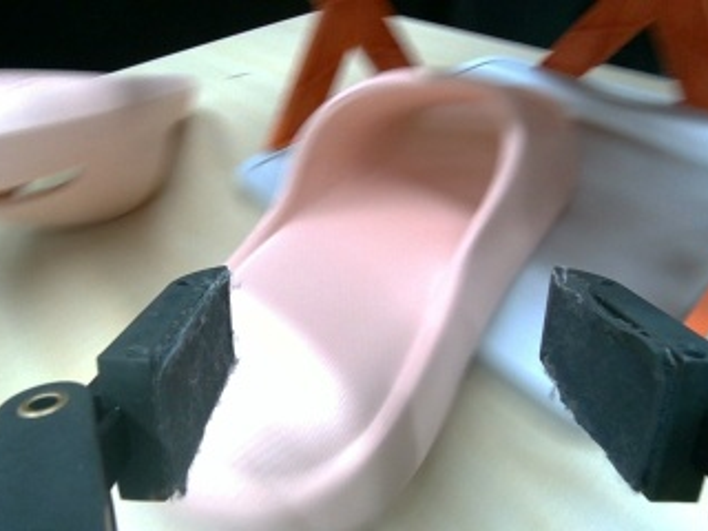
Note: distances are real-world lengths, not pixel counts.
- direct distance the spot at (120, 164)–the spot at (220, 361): 19 cm
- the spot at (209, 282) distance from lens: 9 cm
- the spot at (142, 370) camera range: 6 cm
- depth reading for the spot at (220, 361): 9 cm
